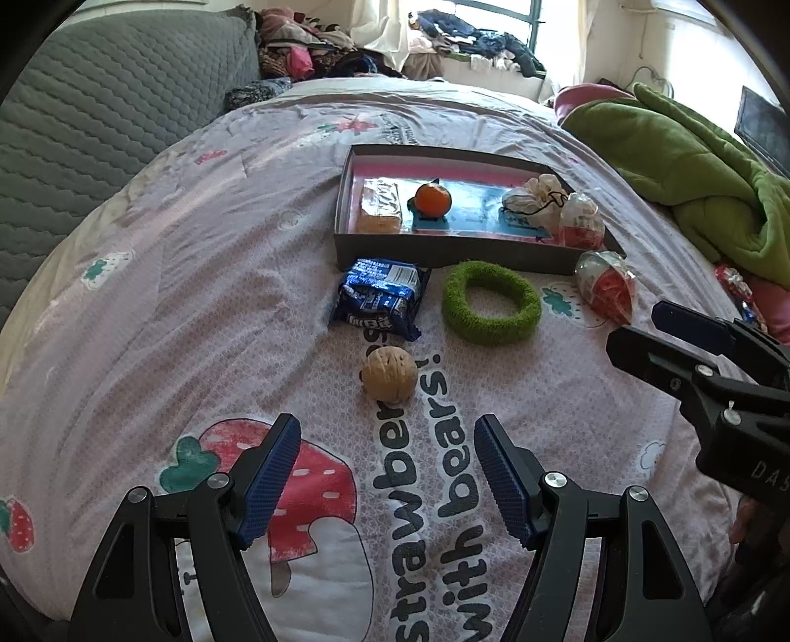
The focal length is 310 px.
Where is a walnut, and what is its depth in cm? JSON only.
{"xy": [390, 377], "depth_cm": 16.6}
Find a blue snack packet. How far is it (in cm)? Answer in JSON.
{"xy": [380, 299], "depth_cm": 19.8}
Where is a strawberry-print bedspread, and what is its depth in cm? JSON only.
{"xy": [148, 346], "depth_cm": 18.0}
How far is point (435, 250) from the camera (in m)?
0.24
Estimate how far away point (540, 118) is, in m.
0.66
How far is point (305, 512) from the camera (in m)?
0.13
